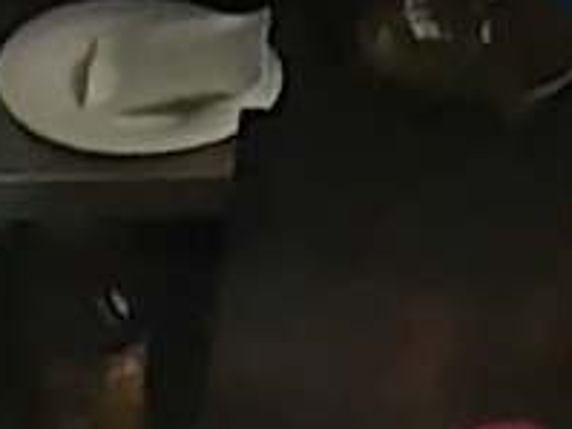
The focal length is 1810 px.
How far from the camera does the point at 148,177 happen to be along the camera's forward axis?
5.233 ft

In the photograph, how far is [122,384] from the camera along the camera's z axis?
1.635 meters

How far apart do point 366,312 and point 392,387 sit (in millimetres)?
121

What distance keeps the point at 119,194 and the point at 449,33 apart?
337mm

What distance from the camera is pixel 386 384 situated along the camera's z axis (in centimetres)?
161.1

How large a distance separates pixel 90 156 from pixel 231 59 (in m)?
0.147

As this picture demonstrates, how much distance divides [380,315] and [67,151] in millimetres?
298

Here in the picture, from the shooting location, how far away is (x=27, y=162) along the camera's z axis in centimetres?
158.7

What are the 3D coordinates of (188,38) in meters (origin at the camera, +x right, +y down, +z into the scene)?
(-0.085, -0.153, 1.587)

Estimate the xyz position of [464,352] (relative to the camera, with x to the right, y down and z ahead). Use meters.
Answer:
(0.155, 0.120, 1.572)

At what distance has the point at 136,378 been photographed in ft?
5.382

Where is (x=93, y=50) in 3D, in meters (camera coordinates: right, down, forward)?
(-0.164, -0.140, 1.564)

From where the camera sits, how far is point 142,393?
1.650m

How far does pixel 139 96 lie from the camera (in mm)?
1585

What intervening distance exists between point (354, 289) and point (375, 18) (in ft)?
0.945

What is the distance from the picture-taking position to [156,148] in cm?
155.6

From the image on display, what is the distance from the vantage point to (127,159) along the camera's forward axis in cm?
155.7
